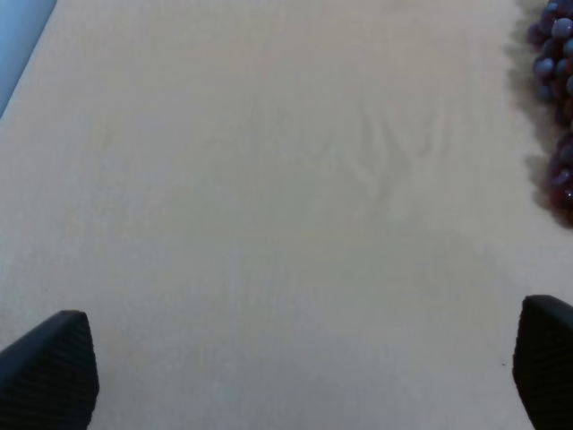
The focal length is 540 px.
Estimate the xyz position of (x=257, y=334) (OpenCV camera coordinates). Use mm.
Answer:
(-22, 81, 375)

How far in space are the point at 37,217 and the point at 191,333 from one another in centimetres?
15.7

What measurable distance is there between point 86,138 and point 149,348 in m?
0.198

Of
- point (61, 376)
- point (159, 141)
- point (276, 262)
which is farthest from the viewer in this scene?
point (159, 141)

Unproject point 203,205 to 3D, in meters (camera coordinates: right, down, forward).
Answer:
(-0.068, -0.008, 0.431)

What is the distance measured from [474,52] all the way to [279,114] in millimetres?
203

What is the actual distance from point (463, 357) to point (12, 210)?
34.9 centimetres

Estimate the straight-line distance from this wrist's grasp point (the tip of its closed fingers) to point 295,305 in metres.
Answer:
0.269

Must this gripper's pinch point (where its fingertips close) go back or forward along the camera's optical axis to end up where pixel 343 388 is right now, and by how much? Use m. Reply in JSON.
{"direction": "forward", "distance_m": 0.236}

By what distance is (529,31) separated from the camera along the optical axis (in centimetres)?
53.9

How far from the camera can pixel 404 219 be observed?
1.397ft

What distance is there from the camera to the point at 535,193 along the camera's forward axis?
1.446 ft

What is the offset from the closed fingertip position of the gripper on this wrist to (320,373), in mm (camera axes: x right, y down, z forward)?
(17, 76, 241)

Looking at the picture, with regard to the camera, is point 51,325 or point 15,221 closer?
point 51,325

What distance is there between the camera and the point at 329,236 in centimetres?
41.7

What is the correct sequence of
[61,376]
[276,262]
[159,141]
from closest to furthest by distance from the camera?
[61,376], [276,262], [159,141]

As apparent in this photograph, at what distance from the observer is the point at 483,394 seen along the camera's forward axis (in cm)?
35.5

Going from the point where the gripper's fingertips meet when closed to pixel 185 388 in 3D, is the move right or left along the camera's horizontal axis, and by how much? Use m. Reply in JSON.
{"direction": "left", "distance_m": 0.070}

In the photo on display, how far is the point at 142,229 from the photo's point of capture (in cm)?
41.8

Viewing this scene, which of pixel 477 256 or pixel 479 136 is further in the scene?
pixel 479 136

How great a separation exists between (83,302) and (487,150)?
0.342 m

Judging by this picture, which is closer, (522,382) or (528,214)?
(522,382)

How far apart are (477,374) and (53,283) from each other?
29.9 cm

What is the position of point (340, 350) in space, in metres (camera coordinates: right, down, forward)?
(0.035, 0.091, 0.369)

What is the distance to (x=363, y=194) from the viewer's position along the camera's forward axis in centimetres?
43.8

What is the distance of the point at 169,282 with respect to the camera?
39.5cm

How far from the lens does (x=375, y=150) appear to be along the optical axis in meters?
0.463
